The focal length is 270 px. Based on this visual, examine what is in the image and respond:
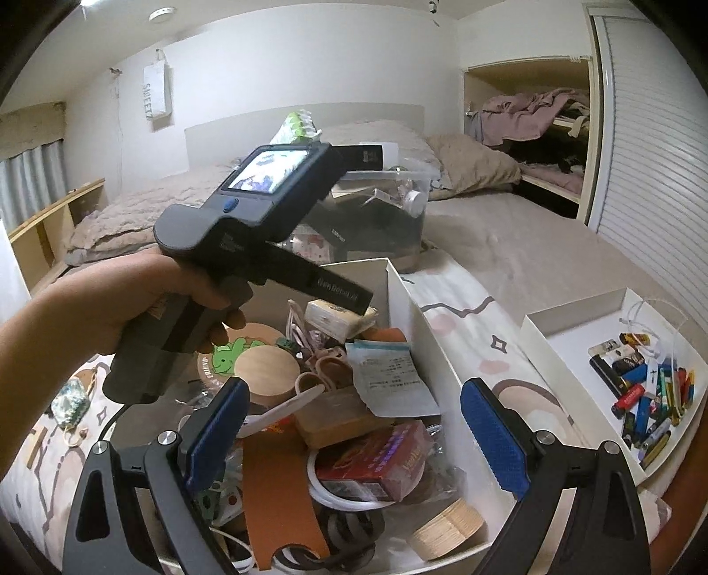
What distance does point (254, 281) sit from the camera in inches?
5.55

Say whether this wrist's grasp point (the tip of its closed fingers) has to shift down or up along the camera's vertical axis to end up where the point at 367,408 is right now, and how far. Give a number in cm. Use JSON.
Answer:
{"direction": "down", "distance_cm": 4.2}

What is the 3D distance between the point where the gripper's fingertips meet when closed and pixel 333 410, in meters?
0.082

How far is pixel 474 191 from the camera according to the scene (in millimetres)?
924

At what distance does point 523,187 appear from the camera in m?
0.907

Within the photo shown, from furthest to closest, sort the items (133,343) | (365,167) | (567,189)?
(567,189), (365,167), (133,343)

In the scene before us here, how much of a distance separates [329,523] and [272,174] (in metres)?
0.224

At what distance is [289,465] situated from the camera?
0.161m

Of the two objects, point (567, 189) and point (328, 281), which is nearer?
point (328, 281)

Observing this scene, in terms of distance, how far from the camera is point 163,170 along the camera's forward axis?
38.54 inches

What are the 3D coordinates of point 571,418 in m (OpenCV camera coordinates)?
(0.247, 0.130, 0.221)

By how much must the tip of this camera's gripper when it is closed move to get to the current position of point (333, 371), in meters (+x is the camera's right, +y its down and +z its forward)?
(-0.024, 0.030, 0.135)

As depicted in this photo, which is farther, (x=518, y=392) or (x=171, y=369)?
(x=518, y=392)

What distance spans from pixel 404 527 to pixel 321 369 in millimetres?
166

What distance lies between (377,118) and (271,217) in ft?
4.146

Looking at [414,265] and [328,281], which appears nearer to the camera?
[328,281]

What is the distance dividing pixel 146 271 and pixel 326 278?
10.5 cm

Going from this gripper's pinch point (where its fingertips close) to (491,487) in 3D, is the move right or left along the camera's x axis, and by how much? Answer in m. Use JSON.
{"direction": "right", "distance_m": 0.075}

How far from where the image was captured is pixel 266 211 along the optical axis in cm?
13.3

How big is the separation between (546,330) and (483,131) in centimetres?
112.1

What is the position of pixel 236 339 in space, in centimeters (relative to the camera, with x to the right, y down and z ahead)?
(-14.0, 4.1, 29.4)

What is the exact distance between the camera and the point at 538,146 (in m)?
0.834

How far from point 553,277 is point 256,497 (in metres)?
0.601

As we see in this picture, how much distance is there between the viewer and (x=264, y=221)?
132mm

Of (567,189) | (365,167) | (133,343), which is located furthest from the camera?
(567,189)

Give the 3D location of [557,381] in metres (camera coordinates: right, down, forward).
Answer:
(0.236, 0.090, 0.250)

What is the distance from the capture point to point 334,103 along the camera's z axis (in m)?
0.995
